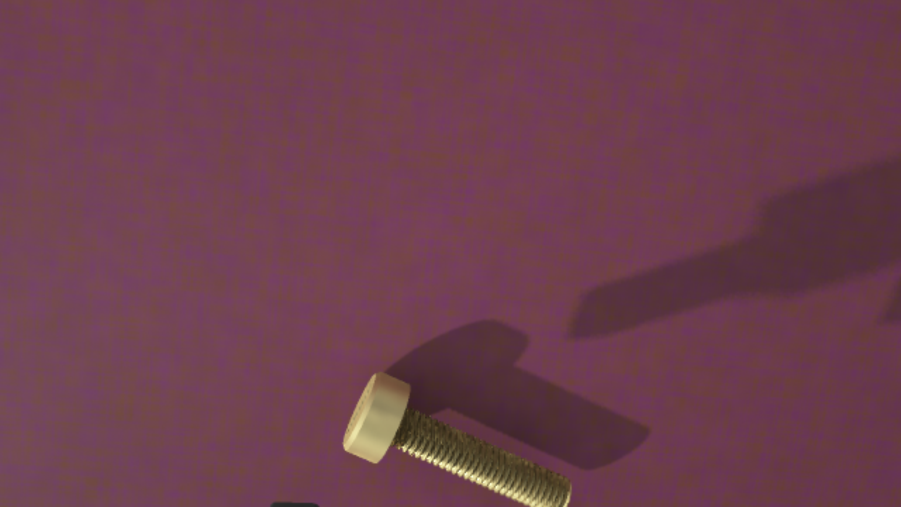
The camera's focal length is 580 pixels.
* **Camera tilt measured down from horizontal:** 81°
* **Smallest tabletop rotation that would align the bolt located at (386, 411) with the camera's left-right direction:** 27°
